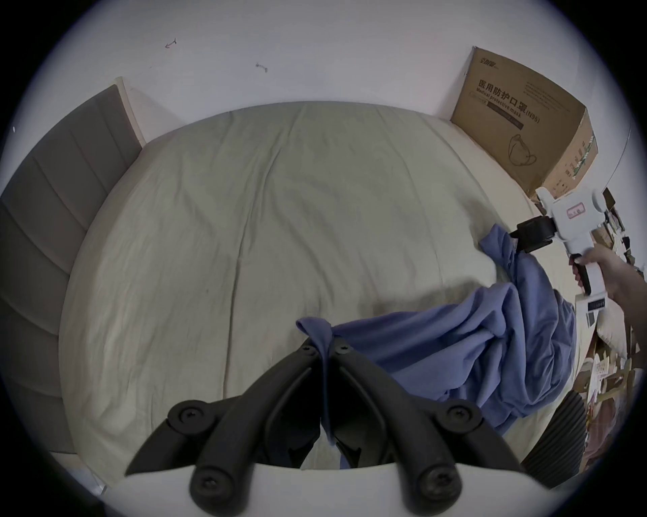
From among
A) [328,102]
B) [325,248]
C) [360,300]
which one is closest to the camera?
[360,300]

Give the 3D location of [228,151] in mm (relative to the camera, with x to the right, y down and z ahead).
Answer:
(-219, -251, 364)

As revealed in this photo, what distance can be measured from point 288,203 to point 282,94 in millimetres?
647

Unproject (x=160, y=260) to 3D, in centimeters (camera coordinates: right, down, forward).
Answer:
(-24.1, 0.1, 21.7)

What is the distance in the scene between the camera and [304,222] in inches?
10.11

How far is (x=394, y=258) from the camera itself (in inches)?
9.27

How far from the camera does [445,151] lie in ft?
1.423

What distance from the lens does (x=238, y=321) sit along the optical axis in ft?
0.610

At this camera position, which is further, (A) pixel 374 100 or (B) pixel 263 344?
(A) pixel 374 100

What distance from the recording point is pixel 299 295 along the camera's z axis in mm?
205

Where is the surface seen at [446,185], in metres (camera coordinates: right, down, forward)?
(0.260, -0.156, 0.334)

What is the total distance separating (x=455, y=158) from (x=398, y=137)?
0.608 ft

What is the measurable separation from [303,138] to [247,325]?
1.345 ft

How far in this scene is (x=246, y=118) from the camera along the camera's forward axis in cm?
48.6

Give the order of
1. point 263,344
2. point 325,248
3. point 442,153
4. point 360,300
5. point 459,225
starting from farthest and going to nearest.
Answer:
point 442,153, point 459,225, point 325,248, point 360,300, point 263,344

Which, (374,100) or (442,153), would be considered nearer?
(442,153)

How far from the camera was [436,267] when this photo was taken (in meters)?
0.232

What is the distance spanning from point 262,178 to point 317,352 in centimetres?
30.8

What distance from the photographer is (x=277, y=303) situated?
199 mm

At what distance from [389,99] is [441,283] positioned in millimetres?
863

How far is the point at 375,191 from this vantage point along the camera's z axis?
30.1 cm

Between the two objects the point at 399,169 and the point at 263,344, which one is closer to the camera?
the point at 263,344

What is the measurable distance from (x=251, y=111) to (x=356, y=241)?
667 mm
